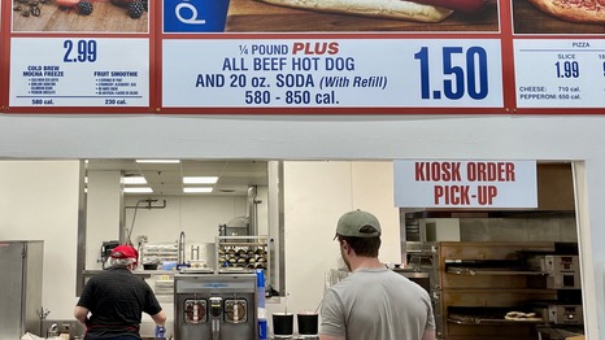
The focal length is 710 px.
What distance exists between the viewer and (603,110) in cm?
338

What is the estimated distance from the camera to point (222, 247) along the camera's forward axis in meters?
7.54

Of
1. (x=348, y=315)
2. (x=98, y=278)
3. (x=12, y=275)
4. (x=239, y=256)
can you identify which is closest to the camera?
(x=348, y=315)

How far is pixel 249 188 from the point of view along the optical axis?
14.4 m

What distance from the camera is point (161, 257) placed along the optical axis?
39.9ft

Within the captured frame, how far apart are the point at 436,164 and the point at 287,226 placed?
3.61m

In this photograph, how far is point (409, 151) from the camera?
3.29 meters

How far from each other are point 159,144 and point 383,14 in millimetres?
1198

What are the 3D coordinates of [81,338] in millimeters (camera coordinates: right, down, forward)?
(-1983, 1509, 6246)

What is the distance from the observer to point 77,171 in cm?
667

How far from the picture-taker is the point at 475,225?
6.92m

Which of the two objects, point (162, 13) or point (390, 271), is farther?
point (162, 13)

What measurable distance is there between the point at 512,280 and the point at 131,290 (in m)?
3.54

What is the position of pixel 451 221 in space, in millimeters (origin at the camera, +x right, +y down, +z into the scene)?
(1367, 471, 6808)

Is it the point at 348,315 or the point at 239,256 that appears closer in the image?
the point at 348,315

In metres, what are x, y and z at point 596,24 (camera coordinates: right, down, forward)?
(1.35, -0.68, 3.41)

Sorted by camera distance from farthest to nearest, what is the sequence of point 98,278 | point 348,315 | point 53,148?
point 98,278 > point 53,148 > point 348,315

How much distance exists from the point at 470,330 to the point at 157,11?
4.55 metres

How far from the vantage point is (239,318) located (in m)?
5.62

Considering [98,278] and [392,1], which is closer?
[392,1]

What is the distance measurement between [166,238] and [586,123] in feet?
45.9

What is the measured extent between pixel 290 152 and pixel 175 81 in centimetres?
61

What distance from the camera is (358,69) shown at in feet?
10.7
